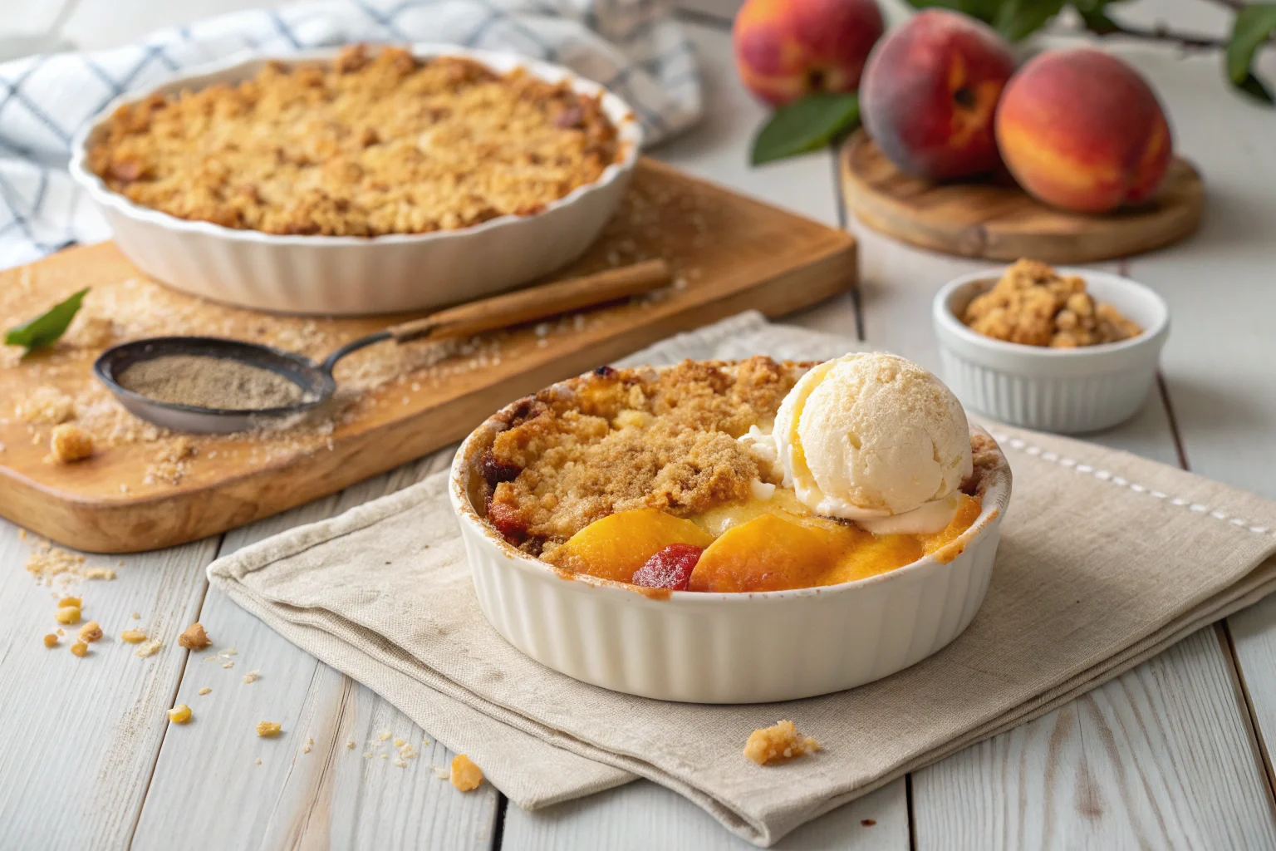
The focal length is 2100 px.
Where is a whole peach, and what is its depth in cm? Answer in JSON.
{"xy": [1083, 131], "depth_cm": 85.1}
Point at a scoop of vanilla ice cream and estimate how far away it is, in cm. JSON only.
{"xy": [874, 445], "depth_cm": 60.6}
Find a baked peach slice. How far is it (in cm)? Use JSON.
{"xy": [624, 543], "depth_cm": 60.4}
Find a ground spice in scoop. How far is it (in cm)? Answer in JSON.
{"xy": [209, 383], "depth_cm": 74.0}
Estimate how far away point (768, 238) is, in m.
0.873
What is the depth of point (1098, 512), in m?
0.684
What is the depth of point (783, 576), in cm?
59.2
